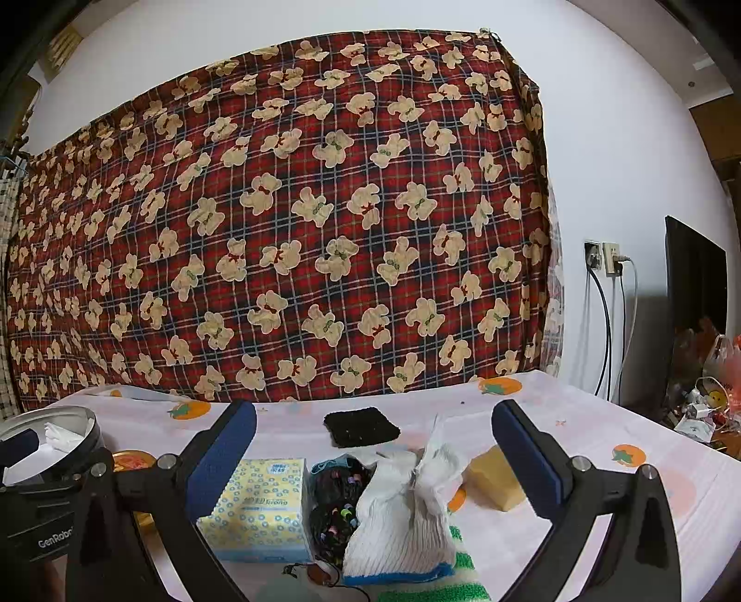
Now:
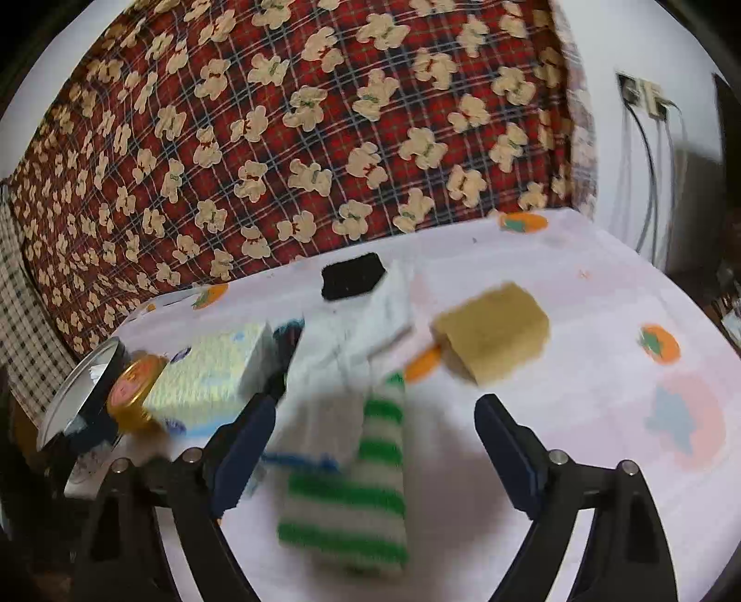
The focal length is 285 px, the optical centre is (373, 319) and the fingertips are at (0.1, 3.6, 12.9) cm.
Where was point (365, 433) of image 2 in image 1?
[455, 548]
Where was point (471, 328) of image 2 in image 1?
[500, 466]
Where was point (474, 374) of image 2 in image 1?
[500, 502]
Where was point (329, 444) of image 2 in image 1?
[440, 556]
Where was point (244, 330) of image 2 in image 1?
[283, 462]
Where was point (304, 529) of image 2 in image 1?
out of view
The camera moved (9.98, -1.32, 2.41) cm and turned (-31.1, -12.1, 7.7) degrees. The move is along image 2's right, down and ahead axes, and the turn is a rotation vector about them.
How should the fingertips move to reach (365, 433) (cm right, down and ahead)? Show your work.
In image 1: (455, 548)
Lens distortion: too large to triangulate
Depth ~ 15.9 cm
Right of the camera ~ -0.5 cm
Down from the camera ~ 6.7 cm
From the fingertips = (right, down, depth) - fingertips = (-0.5, 6.7, 15.9) - (0.1, 3.6, 12.9) = (-0.6, 3.1, 3.0) cm
Between the fingers? no
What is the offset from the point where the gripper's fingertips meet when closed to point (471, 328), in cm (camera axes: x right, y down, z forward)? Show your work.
In image 1: (500, 466)
Lens distortion: too large to triangulate
Depth ~ 19.3 cm
Right of the camera ~ 6.9 cm
Down from the camera ~ 0.6 cm
From the fingertips = (right, down, depth) - fingertips = (6.9, 0.6, 19.3) - (0.1, 3.6, 12.9) = (6.8, -3.0, 6.4) cm
Between the fingers? no
